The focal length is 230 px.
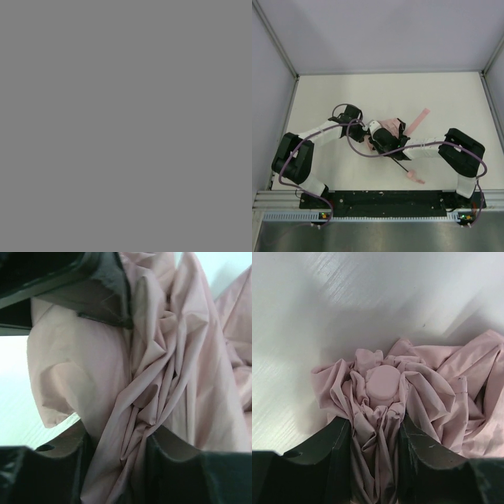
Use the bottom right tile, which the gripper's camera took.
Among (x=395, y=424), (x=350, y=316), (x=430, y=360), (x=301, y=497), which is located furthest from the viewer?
(x=430, y=360)

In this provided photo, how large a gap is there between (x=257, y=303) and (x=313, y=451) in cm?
7.4

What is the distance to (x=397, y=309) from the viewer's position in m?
0.143

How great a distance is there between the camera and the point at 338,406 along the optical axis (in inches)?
4.62

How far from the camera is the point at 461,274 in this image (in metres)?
0.148

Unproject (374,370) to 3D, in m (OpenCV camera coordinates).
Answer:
(-0.002, -0.004, 0.120)

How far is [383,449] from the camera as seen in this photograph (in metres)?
0.101

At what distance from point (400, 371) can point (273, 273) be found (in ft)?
0.262

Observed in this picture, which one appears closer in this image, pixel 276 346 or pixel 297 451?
pixel 297 451

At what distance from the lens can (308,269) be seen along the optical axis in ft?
0.345

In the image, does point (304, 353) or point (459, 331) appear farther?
point (459, 331)

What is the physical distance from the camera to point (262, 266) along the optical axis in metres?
0.096

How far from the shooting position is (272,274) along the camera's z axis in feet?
0.327

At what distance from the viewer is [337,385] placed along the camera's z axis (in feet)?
0.381

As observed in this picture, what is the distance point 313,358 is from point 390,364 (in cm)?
4.7

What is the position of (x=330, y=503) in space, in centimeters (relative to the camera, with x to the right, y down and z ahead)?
(-1.3, 3.5, 6.3)

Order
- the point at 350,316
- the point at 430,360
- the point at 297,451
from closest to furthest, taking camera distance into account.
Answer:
the point at 297,451, the point at 350,316, the point at 430,360

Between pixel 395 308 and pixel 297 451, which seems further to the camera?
pixel 395 308

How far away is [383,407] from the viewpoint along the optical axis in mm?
110

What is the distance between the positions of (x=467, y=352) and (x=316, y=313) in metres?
0.111

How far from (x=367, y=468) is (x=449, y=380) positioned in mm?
90

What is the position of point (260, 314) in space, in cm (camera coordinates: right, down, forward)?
(-5.7, -3.1, 10.8)

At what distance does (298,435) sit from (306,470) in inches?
5.96
